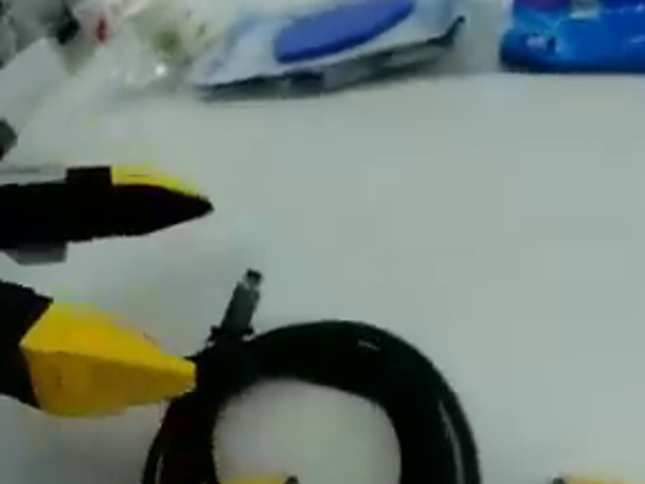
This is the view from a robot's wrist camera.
Tell which is farther away: the blue disc at 334,32 or the blue packet at 619,12.
Answer:
blue disc
Checking: how far is the blue packet at 619,12 from the blue disc at 334,32? Answer in inches. Round it.
Answer:
7
How far is pixel 431,187 from pixel 455,68? Answer in inches. Round it.
Answer:
4
If I drew a straight line from pixel 540,66 to pixel 419,261, how long would it be? Answer in inches. Round it.
Answer:
5
